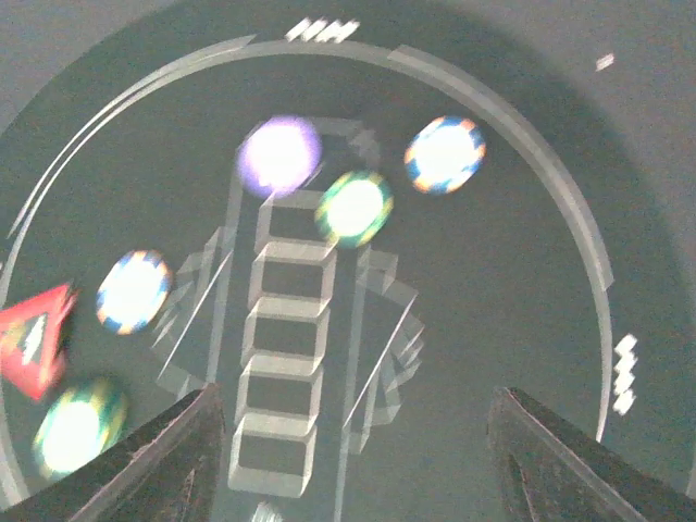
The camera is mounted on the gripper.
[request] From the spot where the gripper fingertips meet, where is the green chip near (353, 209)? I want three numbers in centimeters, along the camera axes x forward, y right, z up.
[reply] 15.8, 0.3, 6.5
